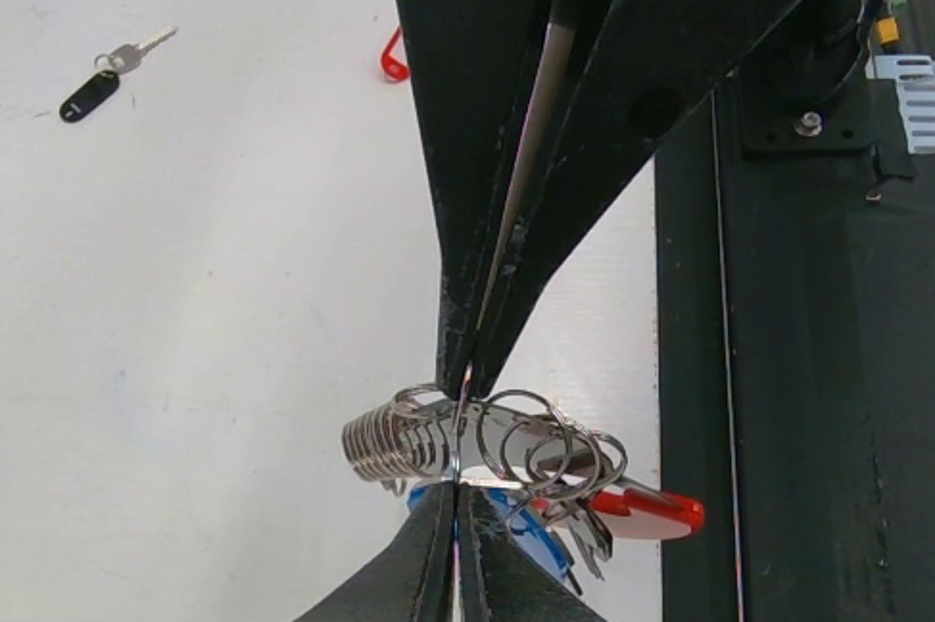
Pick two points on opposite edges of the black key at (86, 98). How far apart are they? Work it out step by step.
Actual size ~ 4.9 cm
Endpoints: (62, 119), (116, 73)
Apparent size = sqrt((116 - 62)**2 + (119 - 73)**2) = 71 px
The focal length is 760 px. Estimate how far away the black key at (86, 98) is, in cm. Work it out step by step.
Distance from the camera = focal length * actual size / apparent size = 760 * 4.9 / 71 = 52.5 cm
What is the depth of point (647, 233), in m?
0.419
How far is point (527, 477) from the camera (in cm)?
16.9
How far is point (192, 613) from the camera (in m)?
0.371
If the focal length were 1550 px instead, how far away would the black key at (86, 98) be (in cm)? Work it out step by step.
Distance from the camera = focal length * actual size / apparent size = 1550 * 4.9 / 71 = 107.0 cm
